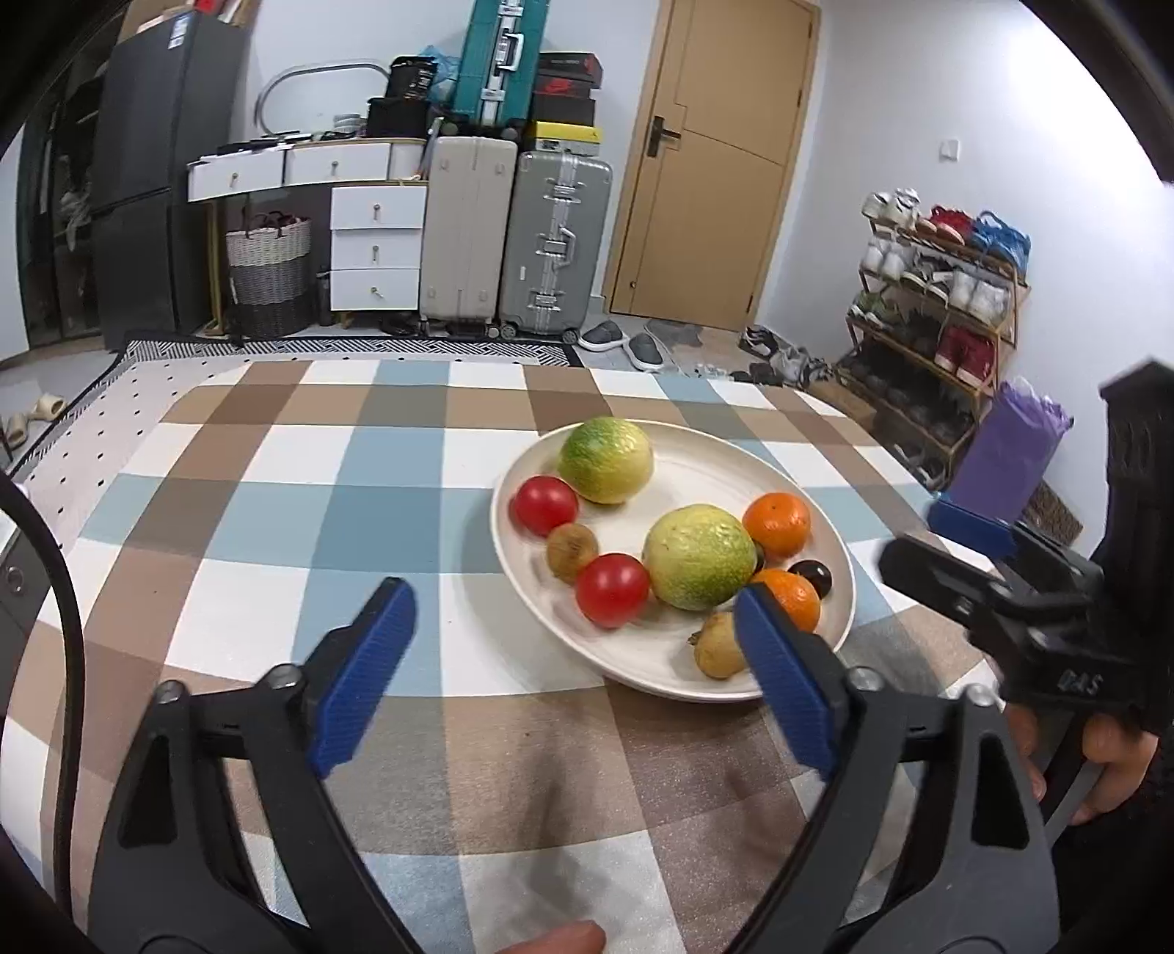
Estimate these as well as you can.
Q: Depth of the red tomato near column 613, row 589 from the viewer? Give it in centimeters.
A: 17 cm.
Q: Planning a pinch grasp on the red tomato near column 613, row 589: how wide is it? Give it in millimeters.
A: 32 mm.
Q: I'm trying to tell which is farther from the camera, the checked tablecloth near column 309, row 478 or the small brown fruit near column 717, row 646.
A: The checked tablecloth.
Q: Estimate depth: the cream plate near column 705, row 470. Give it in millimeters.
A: 300 mm.
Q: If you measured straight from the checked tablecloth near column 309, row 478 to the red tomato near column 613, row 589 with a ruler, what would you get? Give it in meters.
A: 0.19 m.
